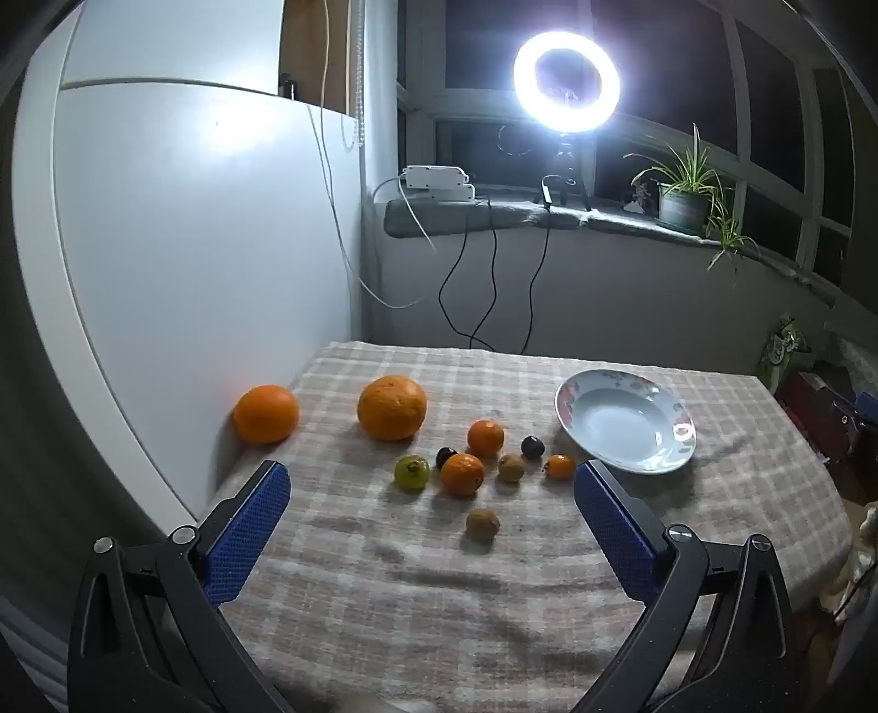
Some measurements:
[request] For an observer way out past the potted plant near (x=690, y=189) and the green fruit near (x=412, y=471), facing the camera, which would be the foreground object, the potted plant near (x=690, y=189) or the green fruit near (x=412, y=471)?
A: the potted plant
B: the green fruit
[reply] A
[request] If you walked around to the far side and faced the camera, would the windowsill near (x=440, y=216) be on your left or right relative to the potted plant near (x=690, y=189)?
A: left
B: right
[reply] B
[request] Sweeping the gripper from the image's left edge toward its right edge, which object does it meet first, the green fruit near (x=412, y=471) or the potted plant near (x=690, y=189)?
A: the potted plant
B: the green fruit
[reply] B
